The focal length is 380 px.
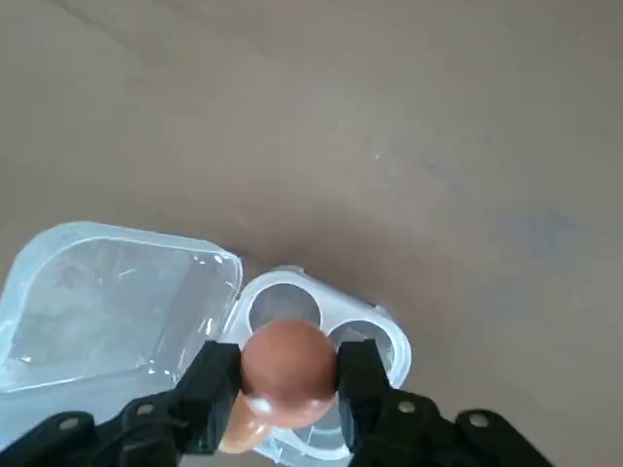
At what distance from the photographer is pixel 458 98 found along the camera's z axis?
8.83 inches

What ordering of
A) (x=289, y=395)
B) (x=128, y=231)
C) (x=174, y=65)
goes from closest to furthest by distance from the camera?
(x=289, y=395)
(x=128, y=231)
(x=174, y=65)

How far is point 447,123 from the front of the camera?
22.6 centimetres

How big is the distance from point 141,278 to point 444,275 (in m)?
0.17

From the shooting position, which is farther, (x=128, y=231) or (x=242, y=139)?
(x=242, y=139)

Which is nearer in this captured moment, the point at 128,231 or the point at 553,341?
the point at 128,231

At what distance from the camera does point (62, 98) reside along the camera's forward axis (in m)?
0.23

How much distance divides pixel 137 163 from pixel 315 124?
11.5 cm

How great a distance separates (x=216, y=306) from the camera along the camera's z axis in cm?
21.1

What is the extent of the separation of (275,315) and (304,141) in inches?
4.25

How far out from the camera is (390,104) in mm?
227

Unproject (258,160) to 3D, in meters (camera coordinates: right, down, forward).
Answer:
(-0.035, -0.048, 0.234)

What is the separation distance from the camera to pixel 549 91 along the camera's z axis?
221 millimetres

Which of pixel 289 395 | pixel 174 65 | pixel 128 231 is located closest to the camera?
pixel 289 395

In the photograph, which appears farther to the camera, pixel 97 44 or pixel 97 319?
pixel 97 44

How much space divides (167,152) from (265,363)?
0.16 m

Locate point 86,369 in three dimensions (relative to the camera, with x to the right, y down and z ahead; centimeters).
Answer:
(-11.2, 6.4, 18.2)

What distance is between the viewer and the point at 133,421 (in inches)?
3.65

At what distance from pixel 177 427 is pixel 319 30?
21.8 cm

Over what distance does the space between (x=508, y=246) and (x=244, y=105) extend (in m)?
0.18

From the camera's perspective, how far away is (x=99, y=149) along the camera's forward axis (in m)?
0.24

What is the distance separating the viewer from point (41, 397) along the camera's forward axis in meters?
0.16

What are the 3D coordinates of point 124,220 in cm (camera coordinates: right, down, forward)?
(-12.3, -1.1, 24.1)
